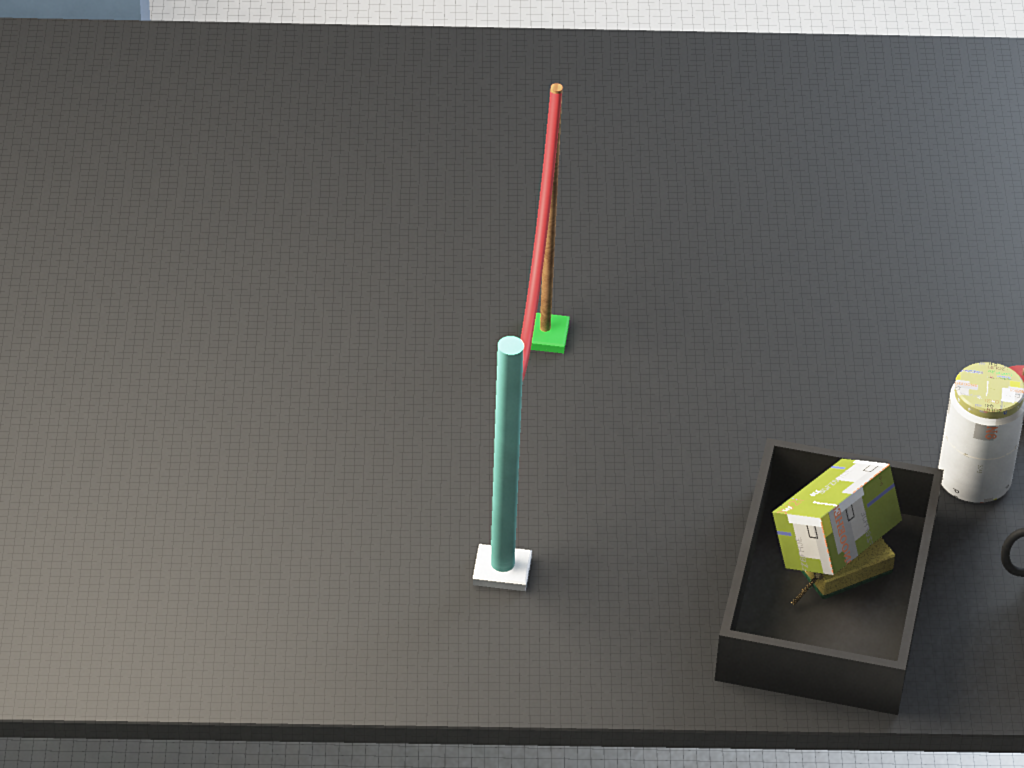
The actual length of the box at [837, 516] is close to 0.5 ft.
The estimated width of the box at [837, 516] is 0.3 ft.
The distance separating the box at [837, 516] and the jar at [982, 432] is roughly 0.7 ft.
